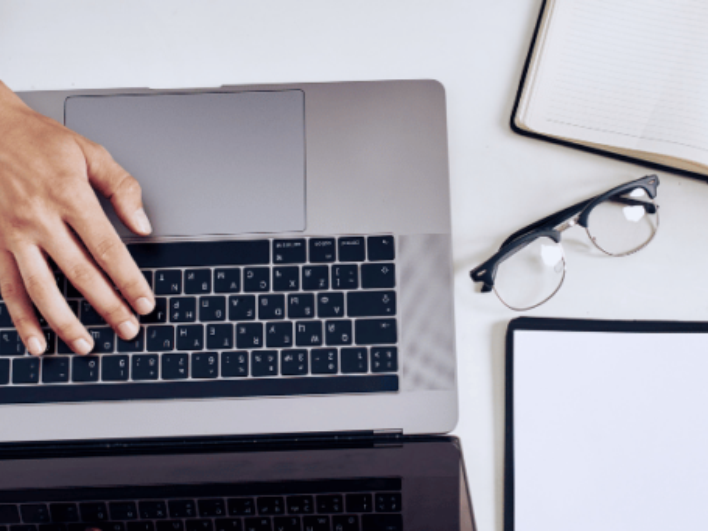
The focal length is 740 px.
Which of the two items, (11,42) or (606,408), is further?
(11,42)

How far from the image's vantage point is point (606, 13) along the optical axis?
749mm

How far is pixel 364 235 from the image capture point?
719mm

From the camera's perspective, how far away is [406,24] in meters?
0.80

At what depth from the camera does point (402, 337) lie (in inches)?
27.5

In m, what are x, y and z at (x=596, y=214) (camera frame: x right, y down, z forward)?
(0.25, -0.05, 0.72)

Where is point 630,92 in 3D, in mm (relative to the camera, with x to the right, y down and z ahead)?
(282, -175, 720)

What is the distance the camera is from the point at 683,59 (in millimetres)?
718

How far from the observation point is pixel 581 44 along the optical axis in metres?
0.75

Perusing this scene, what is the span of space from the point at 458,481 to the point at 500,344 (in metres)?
0.14

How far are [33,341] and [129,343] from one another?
0.08m

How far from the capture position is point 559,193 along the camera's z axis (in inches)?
29.0

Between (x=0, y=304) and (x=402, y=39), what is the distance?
478 millimetres

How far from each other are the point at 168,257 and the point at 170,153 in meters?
0.11

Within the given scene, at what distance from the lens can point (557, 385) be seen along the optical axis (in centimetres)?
68

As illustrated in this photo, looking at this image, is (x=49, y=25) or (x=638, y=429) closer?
(x=638, y=429)

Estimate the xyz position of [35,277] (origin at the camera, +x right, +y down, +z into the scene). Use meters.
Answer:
(-0.29, 0.01, 0.73)

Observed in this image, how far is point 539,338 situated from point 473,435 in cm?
11

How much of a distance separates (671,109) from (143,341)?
1.84 feet

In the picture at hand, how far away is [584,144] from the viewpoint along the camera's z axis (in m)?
0.73
